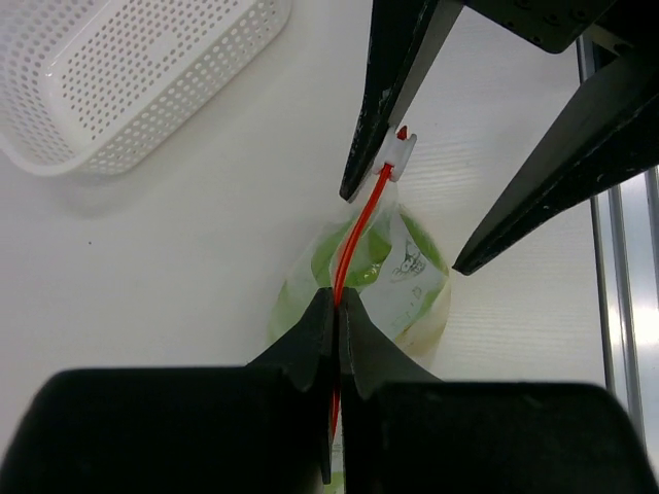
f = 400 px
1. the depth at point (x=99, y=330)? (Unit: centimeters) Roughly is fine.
~45 cm.
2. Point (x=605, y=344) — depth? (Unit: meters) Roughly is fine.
~0.34 m.
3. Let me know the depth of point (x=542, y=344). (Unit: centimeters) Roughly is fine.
~35 cm.
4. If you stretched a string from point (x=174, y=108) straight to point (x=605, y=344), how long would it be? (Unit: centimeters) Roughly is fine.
~46 cm.
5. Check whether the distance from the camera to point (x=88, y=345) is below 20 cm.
No.
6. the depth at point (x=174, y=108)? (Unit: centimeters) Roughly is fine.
~40 cm.
